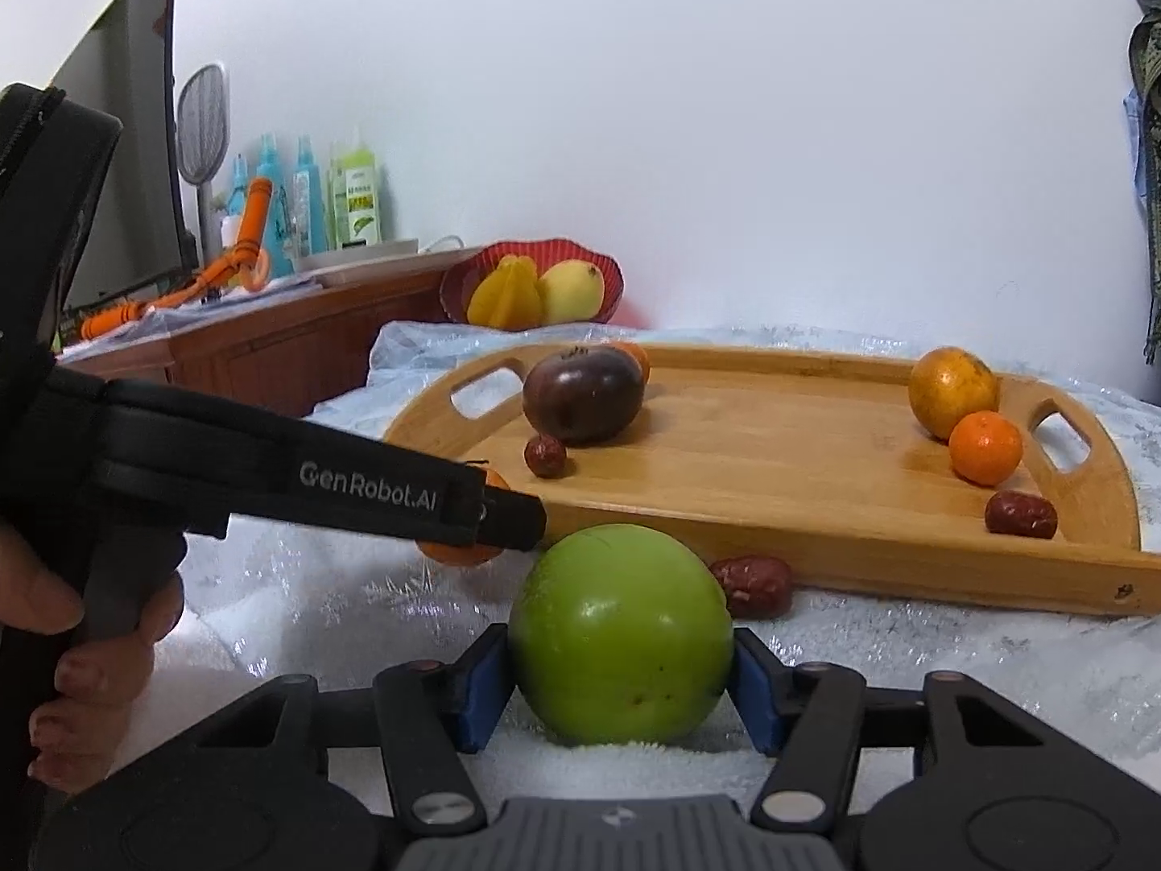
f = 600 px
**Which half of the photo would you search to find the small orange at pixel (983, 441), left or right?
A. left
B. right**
B.

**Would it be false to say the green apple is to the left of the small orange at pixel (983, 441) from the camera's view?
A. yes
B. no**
B.

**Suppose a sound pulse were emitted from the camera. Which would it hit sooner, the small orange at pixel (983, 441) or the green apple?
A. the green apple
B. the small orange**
A.

